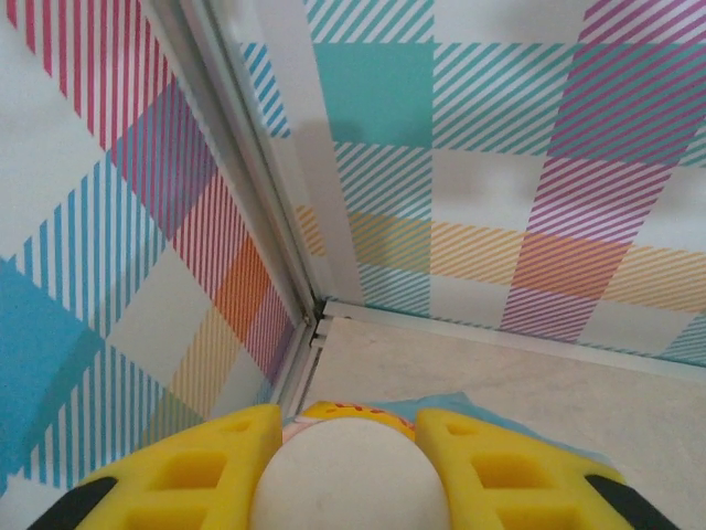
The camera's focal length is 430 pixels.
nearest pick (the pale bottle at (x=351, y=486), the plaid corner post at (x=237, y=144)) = the pale bottle
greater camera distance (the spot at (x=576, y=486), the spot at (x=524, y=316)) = the spot at (x=524, y=316)
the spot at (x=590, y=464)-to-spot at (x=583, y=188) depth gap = 28.0 centimetres
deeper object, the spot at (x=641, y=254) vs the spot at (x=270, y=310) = the spot at (x=270, y=310)
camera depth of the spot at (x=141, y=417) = 33.6 centimetres
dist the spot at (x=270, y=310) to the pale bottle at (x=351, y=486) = 48.3 centimetres
